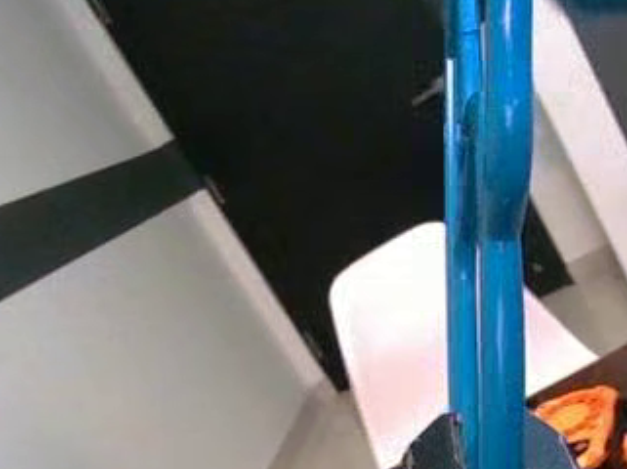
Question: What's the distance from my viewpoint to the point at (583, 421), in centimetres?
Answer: roughly 42.2 cm

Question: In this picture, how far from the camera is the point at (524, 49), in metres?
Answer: roughly 0.074 m

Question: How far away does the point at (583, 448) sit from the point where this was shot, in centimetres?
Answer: roughly 40.0 cm

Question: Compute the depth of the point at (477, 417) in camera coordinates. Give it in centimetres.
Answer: roughly 7.9 cm

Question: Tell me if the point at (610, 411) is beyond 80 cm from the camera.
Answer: no

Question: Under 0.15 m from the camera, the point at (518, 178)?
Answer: yes

